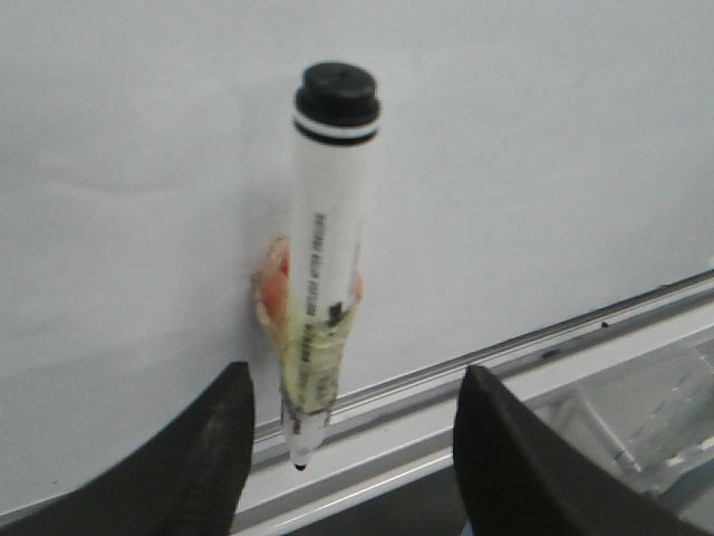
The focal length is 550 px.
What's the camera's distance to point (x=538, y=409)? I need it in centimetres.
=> 30.7 centimetres
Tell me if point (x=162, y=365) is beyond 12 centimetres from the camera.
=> yes
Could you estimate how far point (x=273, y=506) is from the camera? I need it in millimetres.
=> 240 millimetres
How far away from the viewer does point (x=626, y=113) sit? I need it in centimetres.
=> 16.4 centimetres
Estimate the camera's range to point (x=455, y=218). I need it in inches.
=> 6.5 inches
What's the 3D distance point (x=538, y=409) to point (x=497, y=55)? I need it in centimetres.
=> 23.3 centimetres
